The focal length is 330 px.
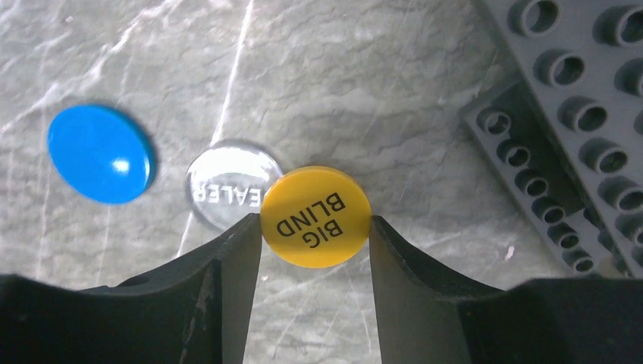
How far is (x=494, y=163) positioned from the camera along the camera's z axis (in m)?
0.128

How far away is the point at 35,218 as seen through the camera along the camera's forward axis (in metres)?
0.179

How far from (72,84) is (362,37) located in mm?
131

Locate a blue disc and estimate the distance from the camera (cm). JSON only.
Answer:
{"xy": [98, 154], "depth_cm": 15.6}

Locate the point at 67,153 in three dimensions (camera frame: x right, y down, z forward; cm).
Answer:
(-12.6, -1.3, 15.7)

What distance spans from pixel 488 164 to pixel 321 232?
0.081 m

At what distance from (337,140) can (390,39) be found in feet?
0.154

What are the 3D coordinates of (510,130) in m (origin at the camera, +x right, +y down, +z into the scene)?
(0.068, -0.019, 0.122)

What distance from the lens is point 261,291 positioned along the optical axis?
0.616 ft

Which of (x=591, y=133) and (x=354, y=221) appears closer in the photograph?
(x=591, y=133)

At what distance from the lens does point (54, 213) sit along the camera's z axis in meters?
0.177

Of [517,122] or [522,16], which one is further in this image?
[517,122]

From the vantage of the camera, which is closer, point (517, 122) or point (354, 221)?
point (517, 122)

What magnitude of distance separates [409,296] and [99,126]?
154 millimetres

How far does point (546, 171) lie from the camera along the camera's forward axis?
127 millimetres

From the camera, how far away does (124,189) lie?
16.3 cm

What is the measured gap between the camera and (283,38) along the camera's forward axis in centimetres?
13.3

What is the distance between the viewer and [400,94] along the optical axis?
0.454ft
